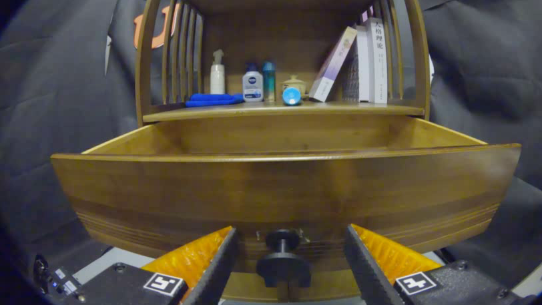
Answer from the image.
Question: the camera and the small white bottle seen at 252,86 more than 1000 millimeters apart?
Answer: no

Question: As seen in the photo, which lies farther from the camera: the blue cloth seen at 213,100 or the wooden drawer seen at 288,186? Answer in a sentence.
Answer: Ranking the blue cloth seen at 213,100 and the wooden drawer seen at 288,186 by depth, the farther comes out as the blue cloth.

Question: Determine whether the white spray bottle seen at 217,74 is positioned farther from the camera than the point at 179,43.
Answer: yes

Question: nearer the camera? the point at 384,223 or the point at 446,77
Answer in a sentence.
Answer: Between the point at 384,223 and the point at 446,77, the one more in the foreground is the point at 384,223.

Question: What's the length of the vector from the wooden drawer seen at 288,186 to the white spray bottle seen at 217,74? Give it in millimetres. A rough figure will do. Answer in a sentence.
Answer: The distance of the wooden drawer seen at 288,186 from the white spray bottle seen at 217,74 is about 591 millimeters.

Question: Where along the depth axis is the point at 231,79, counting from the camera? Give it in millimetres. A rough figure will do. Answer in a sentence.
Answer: Seen from the camera, the point at 231,79 lies at a depth of 661 millimeters.

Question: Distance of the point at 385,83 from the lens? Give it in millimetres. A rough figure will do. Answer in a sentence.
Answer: Along the camera's viewing axis, the point at 385,83 is 452 millimeters out.

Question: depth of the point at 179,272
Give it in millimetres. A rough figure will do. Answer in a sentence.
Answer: The z-distance from the camera to the point at 179,272 is 84 millimeters.

